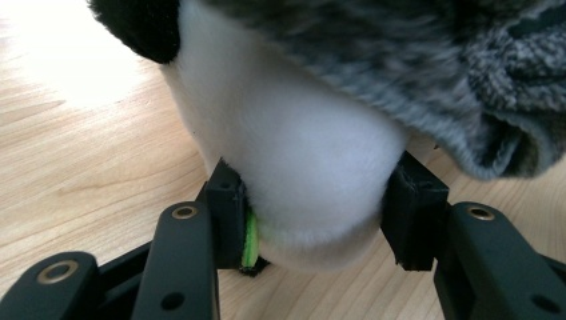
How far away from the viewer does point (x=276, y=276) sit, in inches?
5.6 in
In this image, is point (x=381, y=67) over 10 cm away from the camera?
No
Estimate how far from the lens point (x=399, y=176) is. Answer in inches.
3.3 in
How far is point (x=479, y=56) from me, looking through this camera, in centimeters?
6.8 cm
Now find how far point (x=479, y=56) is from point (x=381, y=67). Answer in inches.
0.9 in
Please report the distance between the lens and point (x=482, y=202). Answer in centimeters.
21.4 cm
